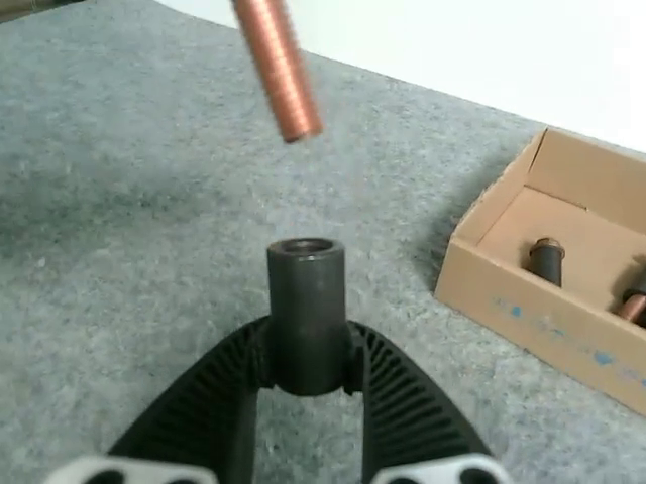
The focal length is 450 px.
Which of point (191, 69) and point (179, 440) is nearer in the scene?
point (179, 440)

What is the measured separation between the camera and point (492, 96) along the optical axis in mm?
459

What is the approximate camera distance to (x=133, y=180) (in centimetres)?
34.7

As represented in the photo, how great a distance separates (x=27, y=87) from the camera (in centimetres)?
44.7

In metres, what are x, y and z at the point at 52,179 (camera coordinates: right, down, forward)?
(-0.212, -0.047, 0.344)

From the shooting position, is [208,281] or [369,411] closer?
[369,411]

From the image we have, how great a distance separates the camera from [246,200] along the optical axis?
338 mm

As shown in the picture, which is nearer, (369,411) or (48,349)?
(369,411)

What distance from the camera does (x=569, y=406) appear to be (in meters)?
0.23

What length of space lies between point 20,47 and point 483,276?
0.57 m

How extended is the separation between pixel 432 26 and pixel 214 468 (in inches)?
18.26

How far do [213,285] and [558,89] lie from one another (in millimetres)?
357

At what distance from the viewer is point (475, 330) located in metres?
0.26

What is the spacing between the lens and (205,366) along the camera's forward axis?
10.0 centimetres

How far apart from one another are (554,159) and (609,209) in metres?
0.05

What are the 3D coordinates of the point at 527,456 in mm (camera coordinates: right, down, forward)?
(89, 99, 211)

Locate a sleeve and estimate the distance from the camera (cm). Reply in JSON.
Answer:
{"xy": [306, 303], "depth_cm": 10.8}

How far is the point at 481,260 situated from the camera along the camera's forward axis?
0.774ft
